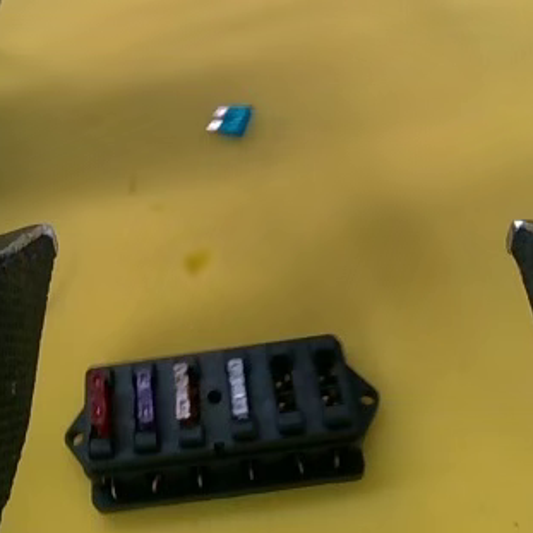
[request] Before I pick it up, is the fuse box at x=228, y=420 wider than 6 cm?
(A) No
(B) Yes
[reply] A
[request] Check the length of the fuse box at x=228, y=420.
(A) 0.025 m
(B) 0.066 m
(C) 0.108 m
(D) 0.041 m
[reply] C
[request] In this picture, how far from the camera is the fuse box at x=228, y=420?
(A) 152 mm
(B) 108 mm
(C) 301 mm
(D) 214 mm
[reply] D
